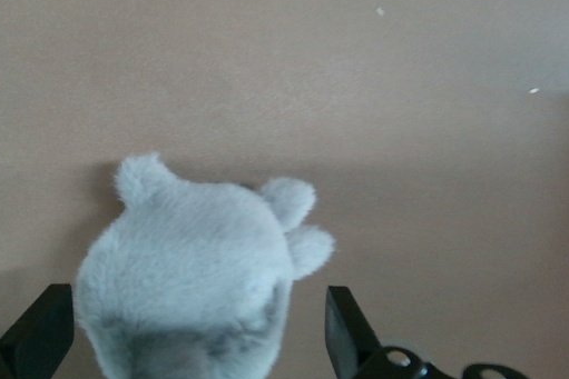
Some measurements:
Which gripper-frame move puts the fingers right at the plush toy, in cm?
Left by 0 centimeters, up by 2 centimeters and back by 2 centimeters
